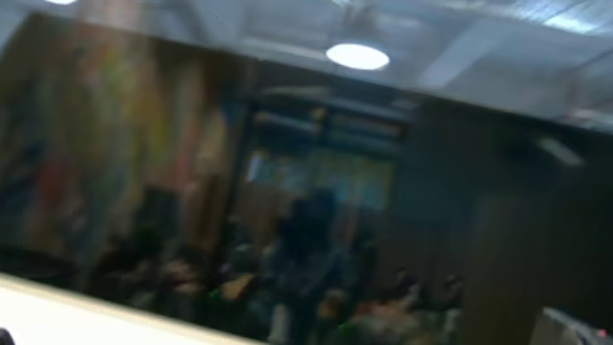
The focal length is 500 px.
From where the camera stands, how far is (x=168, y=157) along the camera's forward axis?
780 millimetres

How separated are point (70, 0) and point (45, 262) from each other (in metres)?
0.433

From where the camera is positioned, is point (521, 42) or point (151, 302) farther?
point (521, 42)

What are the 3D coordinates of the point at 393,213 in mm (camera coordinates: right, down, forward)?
(135, 65, 801)

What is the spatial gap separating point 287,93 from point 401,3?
12.84 inches

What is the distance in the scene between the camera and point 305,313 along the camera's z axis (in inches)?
30.95

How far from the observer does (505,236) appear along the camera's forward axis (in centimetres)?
80.5

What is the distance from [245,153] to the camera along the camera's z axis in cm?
79.0

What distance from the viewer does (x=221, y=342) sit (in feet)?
2.531

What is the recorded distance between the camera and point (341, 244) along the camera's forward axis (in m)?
0.794

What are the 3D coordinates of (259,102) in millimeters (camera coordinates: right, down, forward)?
(-76, -111, 796)

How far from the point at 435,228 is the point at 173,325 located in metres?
0.440

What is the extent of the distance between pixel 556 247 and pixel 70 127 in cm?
79.1

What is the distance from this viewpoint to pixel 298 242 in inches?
31.08

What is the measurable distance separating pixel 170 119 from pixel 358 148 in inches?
11.91

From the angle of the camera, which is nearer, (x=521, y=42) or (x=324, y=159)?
(x=324, y=159)

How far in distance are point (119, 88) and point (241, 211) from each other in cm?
27.8

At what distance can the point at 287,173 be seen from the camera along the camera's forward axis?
794 mm

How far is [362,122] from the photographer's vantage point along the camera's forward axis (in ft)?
2.654

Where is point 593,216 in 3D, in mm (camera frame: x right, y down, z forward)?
(442, 68, 808)

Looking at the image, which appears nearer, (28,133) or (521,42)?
(28,133)
